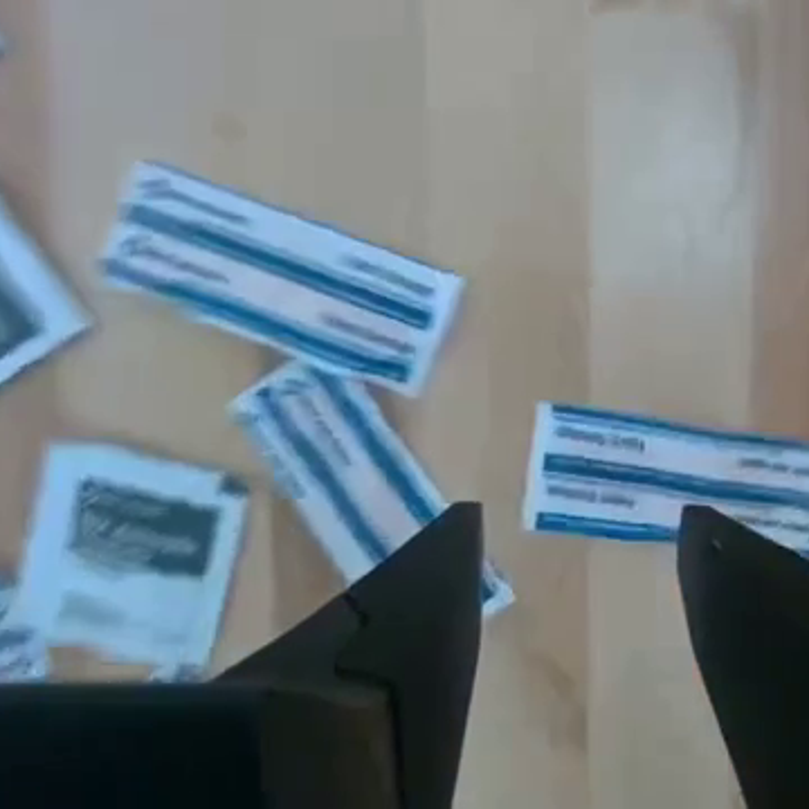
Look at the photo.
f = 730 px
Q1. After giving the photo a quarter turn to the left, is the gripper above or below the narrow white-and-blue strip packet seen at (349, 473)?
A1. Above

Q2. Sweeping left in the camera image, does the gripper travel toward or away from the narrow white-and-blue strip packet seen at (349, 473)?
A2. Toward

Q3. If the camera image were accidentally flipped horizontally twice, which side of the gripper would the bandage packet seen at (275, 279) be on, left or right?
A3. Left

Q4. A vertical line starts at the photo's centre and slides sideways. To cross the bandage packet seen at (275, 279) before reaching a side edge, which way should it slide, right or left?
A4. Left

